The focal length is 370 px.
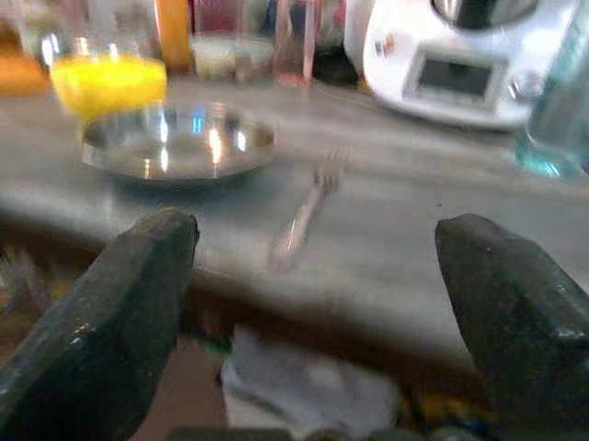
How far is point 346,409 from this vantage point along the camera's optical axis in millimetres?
628

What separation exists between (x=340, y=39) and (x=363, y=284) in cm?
62.3

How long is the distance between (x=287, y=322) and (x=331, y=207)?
0.105 metres

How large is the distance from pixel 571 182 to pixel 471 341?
399mm

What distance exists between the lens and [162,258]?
7.5 centimetres

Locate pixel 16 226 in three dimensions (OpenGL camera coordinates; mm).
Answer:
(-195, -8, -262)

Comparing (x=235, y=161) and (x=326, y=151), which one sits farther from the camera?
(x=326, y=151)

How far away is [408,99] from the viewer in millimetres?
510

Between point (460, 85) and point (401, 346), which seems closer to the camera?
point (401, 346)

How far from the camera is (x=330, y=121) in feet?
1.600

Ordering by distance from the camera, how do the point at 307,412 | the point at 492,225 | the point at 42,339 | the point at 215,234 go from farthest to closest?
the point at 307,412, the point at 215,234, the point at 492,225, the point at 42,339

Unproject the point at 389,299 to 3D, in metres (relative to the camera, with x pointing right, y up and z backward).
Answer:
(0.053, -0.046, -0.205)

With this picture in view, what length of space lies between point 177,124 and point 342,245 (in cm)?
21.2

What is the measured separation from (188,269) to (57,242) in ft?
0.680

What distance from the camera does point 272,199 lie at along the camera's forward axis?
28.6 centimetres

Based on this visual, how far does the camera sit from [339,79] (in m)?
0.692

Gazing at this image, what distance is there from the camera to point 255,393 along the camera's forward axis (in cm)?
66.6

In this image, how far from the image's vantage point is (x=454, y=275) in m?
0.092

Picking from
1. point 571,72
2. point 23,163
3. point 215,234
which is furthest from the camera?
point 571,72

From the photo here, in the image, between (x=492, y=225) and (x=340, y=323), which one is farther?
(x=340, y=323)

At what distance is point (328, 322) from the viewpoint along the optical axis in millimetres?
202

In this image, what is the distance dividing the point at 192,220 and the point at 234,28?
0.728 m

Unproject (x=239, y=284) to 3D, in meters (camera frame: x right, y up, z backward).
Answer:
(-0.031, -0.040, -0.213)
